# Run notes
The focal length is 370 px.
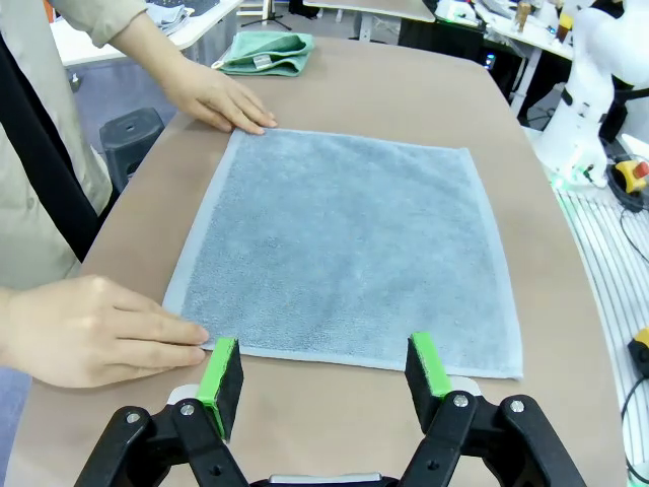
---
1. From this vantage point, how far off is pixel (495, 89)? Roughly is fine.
68 cm
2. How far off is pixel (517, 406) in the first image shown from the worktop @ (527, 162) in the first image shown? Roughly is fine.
54 cm
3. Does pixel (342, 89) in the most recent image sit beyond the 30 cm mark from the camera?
yes
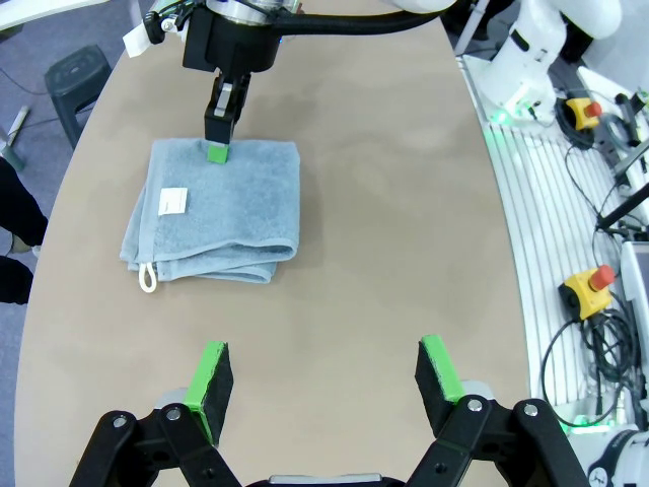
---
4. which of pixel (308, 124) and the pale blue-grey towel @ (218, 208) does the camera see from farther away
pixel (308, 124)
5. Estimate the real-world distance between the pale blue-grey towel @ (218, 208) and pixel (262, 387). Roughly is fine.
20 cm
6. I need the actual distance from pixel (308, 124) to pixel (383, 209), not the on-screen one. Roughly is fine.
16 cm
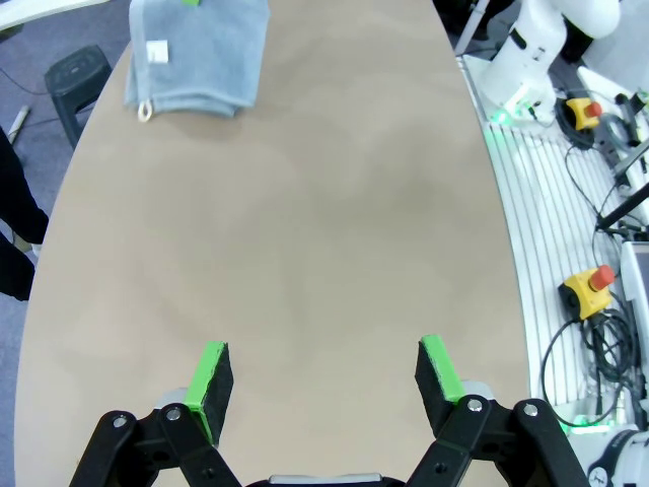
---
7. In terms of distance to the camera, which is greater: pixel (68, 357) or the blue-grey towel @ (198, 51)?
the blue-grey towel @ (198, 51)
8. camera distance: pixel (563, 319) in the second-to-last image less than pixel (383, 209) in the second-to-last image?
no
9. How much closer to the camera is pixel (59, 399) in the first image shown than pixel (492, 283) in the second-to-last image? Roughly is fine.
16 cm
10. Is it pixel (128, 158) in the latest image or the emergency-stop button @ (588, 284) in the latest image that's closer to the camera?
pixel (128, 158) in the latest image
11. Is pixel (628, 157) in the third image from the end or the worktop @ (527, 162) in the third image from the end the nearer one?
the worktop @ (527, 162) in the third image from the end
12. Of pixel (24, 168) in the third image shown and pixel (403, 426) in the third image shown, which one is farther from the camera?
pixel (24, 168) in the third image shown
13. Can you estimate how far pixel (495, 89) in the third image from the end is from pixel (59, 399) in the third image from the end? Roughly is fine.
89 cm
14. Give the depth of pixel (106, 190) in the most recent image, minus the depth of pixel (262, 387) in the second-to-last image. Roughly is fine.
6 cm
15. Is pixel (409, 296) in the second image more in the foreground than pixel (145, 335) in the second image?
no
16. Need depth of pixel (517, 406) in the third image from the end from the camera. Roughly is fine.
9 cm
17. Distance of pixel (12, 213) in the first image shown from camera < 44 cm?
yes
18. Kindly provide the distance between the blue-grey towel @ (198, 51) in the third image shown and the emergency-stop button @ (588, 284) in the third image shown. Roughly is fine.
72 cm
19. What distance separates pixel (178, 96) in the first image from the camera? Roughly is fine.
46 cm
